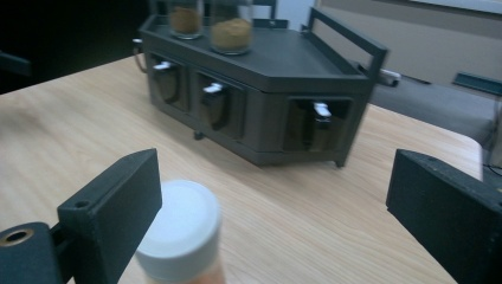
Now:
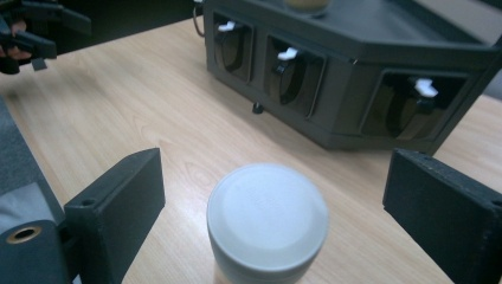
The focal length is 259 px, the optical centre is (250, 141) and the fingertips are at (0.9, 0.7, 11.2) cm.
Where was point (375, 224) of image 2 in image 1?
[300, 226]
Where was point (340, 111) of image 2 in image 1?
[262, 132]
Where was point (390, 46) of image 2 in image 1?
[288, 79]
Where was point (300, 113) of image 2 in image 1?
[230, 136]
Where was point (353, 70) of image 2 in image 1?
[265, 99]
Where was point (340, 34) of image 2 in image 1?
[251, 71]
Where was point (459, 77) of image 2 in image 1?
[346, 100]
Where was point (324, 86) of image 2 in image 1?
[247, 113]
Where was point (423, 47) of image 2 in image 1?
[313, 79]
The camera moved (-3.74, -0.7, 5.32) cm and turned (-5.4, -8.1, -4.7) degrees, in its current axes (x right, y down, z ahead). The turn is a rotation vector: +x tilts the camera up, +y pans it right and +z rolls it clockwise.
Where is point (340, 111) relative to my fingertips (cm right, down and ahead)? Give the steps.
Same point in image 1: (262, 132)
Lens distortion: small
Without the rotation = (262, 132) rotated by (5.4, 8.1, 4.7) degrees = (301, 110)
Disparity in x = 301 - 340 = -39 px
Pixels from centre = 301 - 250 = 51 px
Depth = (focal length * move right - pixels from centre * move ahead) / disparity = (259 * (-3.74) - 51 * 5.32) / (-39) = (-968.66 - 271.32) / (-39) = -1239.98 / (-39) = 31.8 cm
Right of the camera = (x - centre x) * depth / focal length = (340 - 250) * 31.8 / 259 = 11.1 cm
Down from the camera = (y - centre y) * depth / focal length = (111 - 141) * 31.8 / 259 = -3.7 cm
From the fingertips = (right, down, depth) - fingertips = (11.1, -3.7, 31.8) - (0.9, 0.7, 11.2) = (10.2, -4.4, 20.6) cm
Between the fingers? no
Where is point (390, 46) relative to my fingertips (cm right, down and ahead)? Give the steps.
Same point in image 1: (288, 79)
Lens distortion: small
Without the rotation = (288, 79) rotated by (5.4, 8.1, 4.7) degrees = (334, 55)
Disparity in x = 334 - 390 = -56 px
Pixels from centre = 334 - 250 = 84 px
Depth = (focal length * move right - pixels from centre * move ahead) / disparity = (259 * (-3.74) - 84 * 5.32) / (-56) = (-968.66 - 446.88) / (-56) = -1415.54 / (-56) = 25.3 cm
Right of the camera: about 13.7 cm
Down from the camera: about -9.5 cm
From the fingertips = (right, down, depth) - fingertips = (13.7, -9.5, 25.3) - (0.9, 0.7, 11.2) = (12.8, -10.2, 14.1) cm
Between the fingers? no
